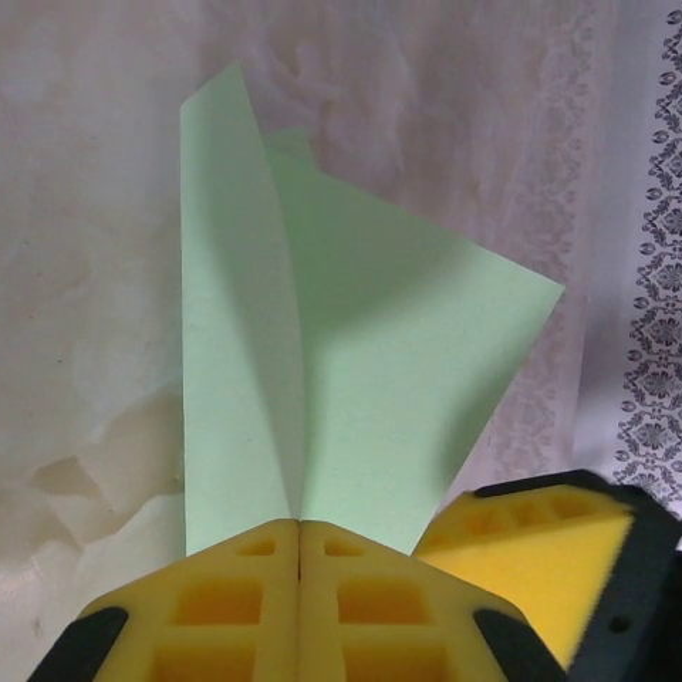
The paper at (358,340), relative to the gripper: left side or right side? For the paper at (358,340), it's right.
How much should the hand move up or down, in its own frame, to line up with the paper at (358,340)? Move the gripper 24 mm up.
